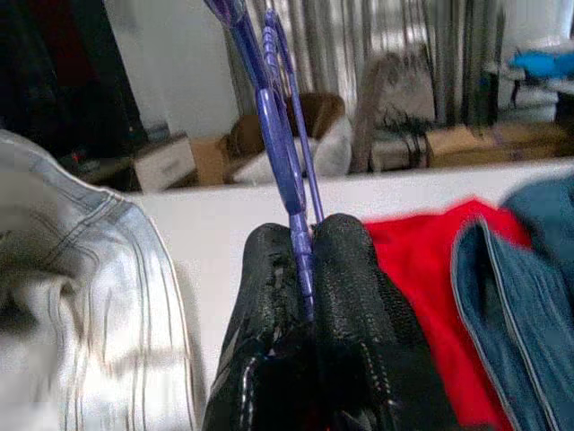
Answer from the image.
pixel x=335, y=416 depth estimate (centimetres)	5.8
pixel x=208, y=364 observed depth (centimetres)	25.0
pixel x=92, y=192 z-depth (centimetres)	27.0
distance from camera to pixel x=298, y=250 (centimetres)	8.3
distant one of pixel x=314, y=338, pixel x=459, y=339	pixel x=459, y=339
pixel x=176, y=345 camera range (centimetres)	23.6
estimated 3D distance, pixel x=298, y=250 to pixel x=314, y=338 (centimetres)	2.4
pixel x=92, y=192–pixel x=459, y=339 distance (centimetres)	26.4
